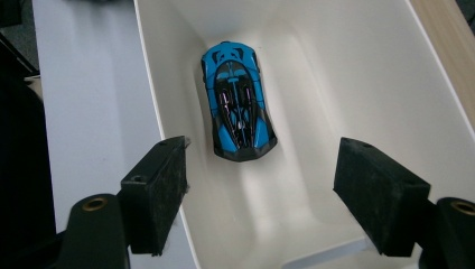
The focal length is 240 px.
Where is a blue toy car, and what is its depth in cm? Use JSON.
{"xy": [236, 108], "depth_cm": 26.7}
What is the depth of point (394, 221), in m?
0.068
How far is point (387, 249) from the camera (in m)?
0.071
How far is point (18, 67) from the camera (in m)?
0.509
